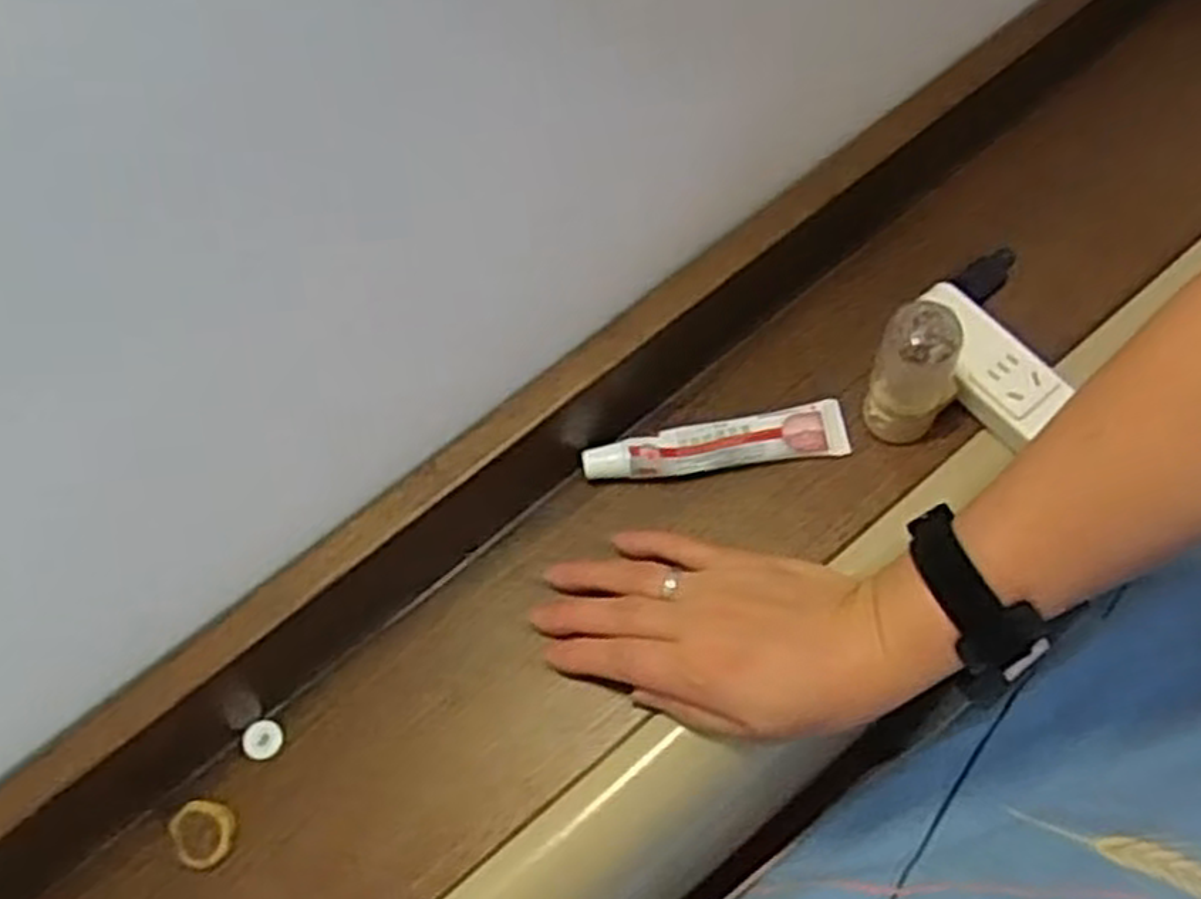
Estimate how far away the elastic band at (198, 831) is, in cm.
46.0
